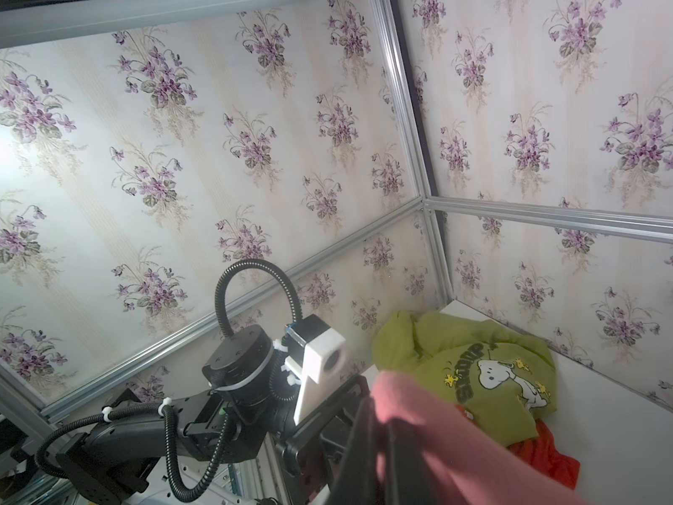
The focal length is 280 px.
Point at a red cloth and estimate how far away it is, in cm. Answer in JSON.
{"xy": [537, 451], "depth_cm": 54.6}
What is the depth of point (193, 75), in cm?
59.6
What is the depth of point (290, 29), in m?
0.671
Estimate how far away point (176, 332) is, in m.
0.660
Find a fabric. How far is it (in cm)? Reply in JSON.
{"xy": [486, 367], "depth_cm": 66.3}
